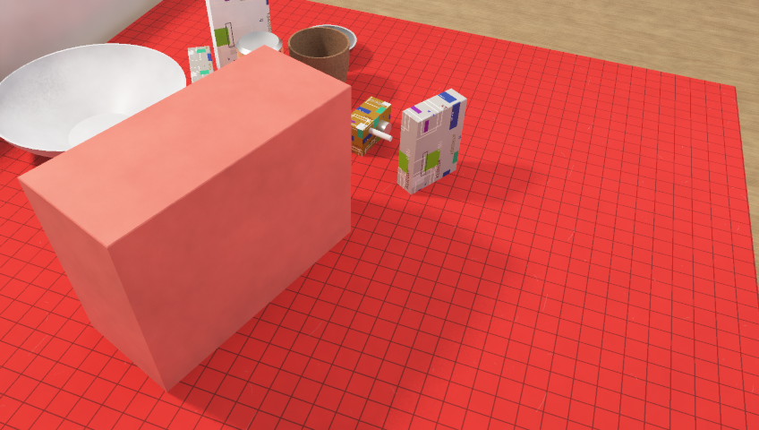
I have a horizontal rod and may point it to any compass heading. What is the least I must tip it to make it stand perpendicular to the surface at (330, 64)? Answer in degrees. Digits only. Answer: 1
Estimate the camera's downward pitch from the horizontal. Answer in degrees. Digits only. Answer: 45
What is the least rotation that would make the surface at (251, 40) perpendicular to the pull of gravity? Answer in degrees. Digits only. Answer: 0
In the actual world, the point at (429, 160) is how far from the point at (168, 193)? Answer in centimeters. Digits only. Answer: 34.2
